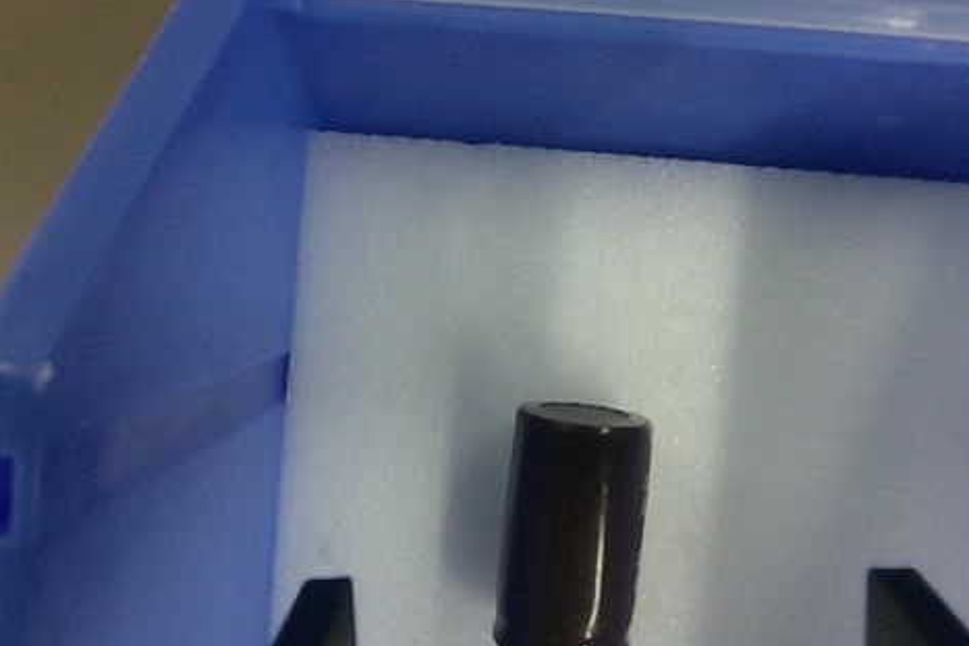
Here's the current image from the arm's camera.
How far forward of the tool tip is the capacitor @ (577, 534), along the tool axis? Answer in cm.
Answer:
3.1cm
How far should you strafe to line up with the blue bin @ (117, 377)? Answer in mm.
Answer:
76mm left
